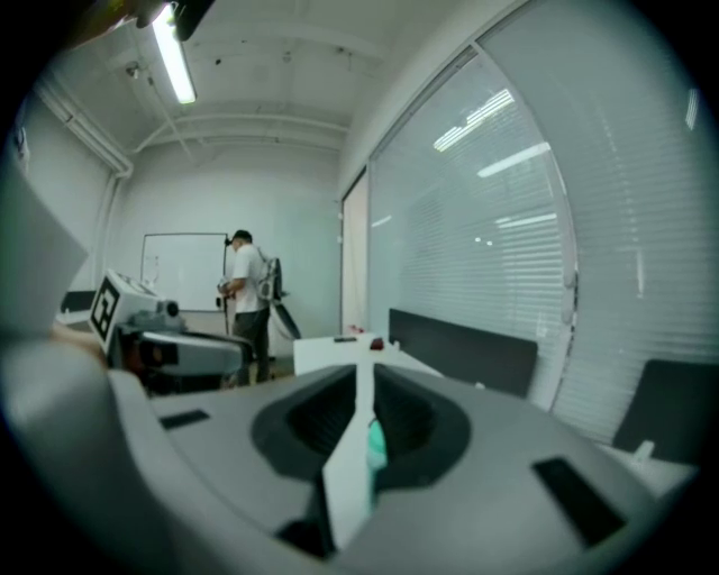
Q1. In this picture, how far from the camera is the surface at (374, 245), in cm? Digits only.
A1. 137

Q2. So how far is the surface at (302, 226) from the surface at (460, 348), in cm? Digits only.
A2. 226

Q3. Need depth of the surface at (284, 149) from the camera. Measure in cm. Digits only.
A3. 224

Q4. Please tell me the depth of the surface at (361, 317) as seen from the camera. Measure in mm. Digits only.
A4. 2740

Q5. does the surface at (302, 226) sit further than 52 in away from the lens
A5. yes

